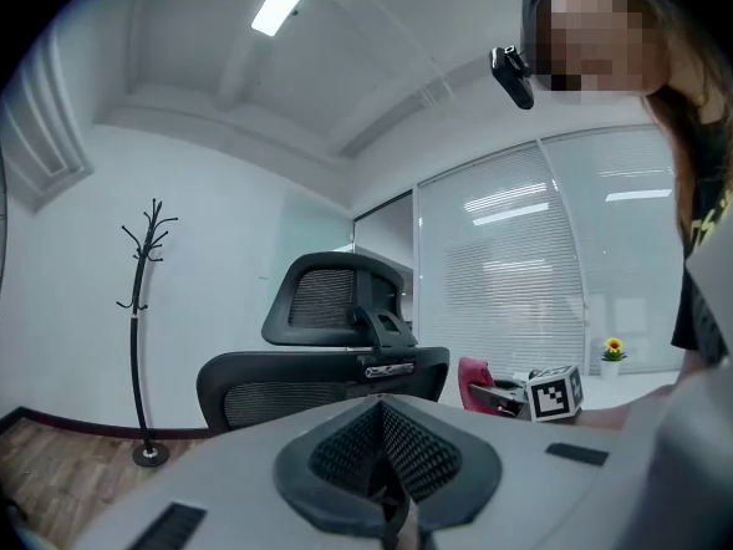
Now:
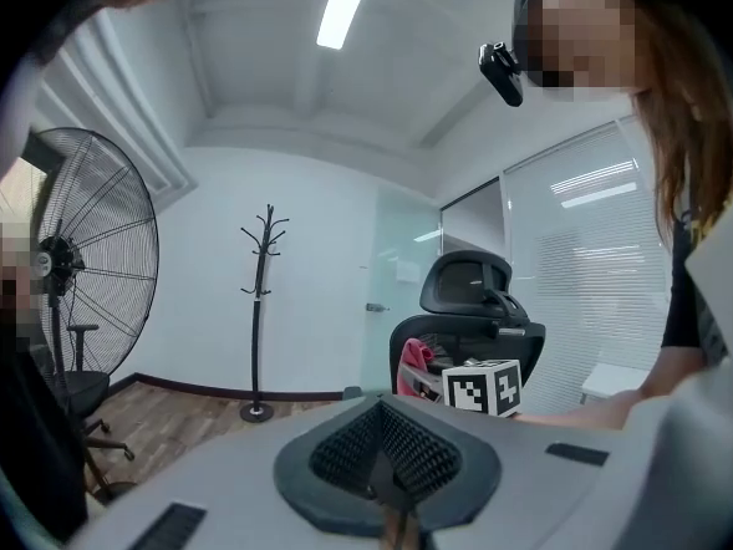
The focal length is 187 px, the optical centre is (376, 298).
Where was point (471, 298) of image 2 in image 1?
[336, 319]
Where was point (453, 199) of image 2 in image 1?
[367, 210]
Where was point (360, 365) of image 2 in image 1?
hidden
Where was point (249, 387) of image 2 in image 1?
[136, 424]
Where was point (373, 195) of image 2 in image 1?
[281, 199]
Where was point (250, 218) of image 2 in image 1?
[137, 215]
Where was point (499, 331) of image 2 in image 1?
[367, 371]
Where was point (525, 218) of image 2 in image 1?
[435, 231]
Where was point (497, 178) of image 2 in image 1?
[410, 191]
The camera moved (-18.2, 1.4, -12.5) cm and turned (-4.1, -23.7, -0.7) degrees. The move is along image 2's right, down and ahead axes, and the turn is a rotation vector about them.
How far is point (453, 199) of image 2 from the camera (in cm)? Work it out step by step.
In image 1: (367, 210)
Lens distortion: too large to triangulate
Estimated depth ≈ 196.6 cm
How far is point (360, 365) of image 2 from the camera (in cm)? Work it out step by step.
In image 1: hidden, so can't triangulate
Estimated depth ≈ 183.7 cm
